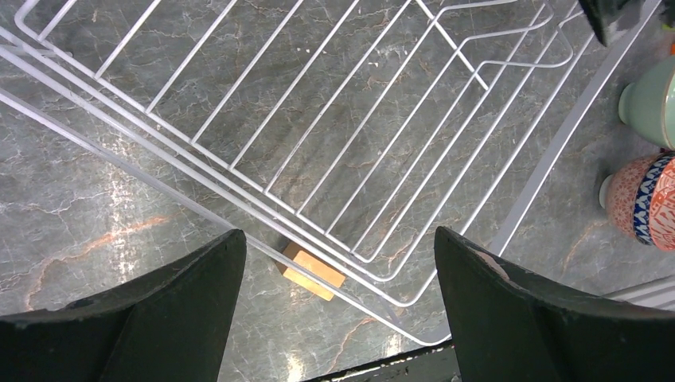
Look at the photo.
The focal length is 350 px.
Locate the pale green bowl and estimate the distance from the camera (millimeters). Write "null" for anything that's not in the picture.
653,99, 383 millimetres
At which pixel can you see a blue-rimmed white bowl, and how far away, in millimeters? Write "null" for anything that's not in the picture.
null
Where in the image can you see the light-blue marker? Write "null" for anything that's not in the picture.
null
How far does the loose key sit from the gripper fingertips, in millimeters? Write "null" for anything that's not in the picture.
null
